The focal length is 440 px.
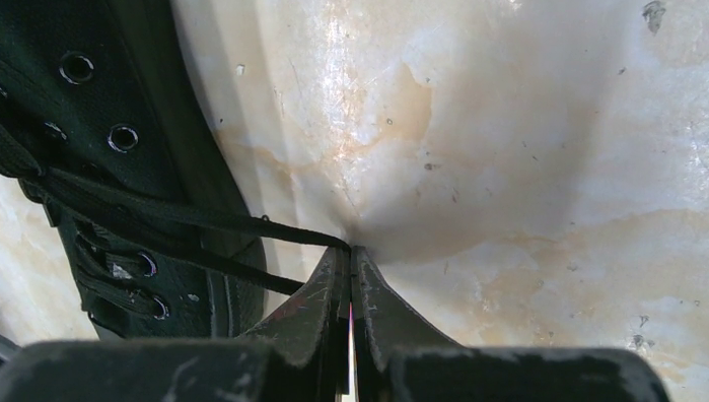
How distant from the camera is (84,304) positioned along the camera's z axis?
0.182 metres

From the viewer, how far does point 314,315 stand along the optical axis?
88mm

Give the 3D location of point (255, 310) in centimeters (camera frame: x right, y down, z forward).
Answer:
(-3.9, 4.3, 17.3)

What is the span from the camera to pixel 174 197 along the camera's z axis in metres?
0.139

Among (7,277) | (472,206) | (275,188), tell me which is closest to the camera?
(472,206)

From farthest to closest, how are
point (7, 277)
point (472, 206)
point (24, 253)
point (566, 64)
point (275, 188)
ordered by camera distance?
point (7, 277) → point (24, 253) → point (275, 188) → point (472, 206) → point (566, 64)

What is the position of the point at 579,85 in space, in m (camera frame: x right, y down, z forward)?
(0.050, -0.026, 0.096)

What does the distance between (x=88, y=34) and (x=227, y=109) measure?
0.155ft

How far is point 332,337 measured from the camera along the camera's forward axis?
76mm

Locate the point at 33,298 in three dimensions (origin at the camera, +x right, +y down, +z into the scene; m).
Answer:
(-0.246, 0.075, 0.338)

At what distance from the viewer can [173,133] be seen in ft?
0.443

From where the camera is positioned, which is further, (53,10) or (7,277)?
(7,277)

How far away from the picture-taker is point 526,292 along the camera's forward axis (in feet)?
0.418

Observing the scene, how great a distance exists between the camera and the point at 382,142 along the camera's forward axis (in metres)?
0.127

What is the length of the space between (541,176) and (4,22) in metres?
0.135

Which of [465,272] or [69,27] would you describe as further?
[465,272]

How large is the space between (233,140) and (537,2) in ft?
0.347

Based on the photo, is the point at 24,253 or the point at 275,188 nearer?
the point at 275,188

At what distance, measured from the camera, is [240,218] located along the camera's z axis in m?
0.145

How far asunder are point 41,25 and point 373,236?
0.106 m

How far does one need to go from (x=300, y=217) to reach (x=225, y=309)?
0.043 m

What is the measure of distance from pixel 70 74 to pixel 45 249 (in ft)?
0.726

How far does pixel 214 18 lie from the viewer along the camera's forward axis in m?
0.135
